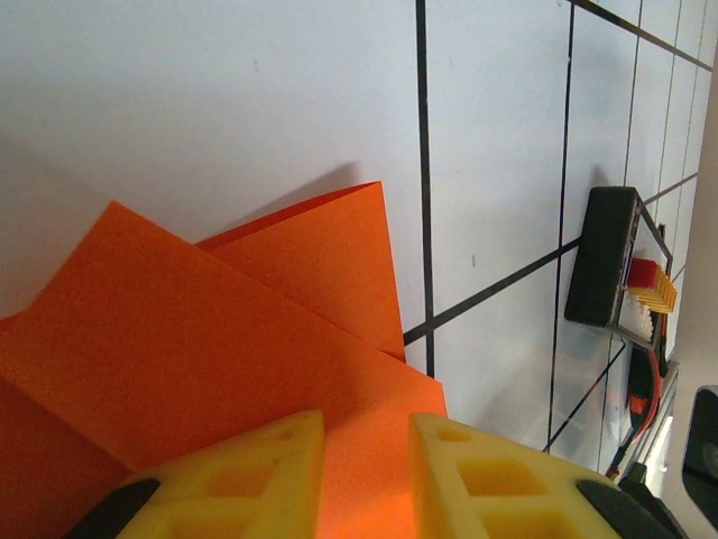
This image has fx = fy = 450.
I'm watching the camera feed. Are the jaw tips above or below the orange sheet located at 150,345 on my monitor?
below
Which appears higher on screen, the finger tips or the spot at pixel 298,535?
the finger tips
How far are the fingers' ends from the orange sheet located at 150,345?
4.8 cm
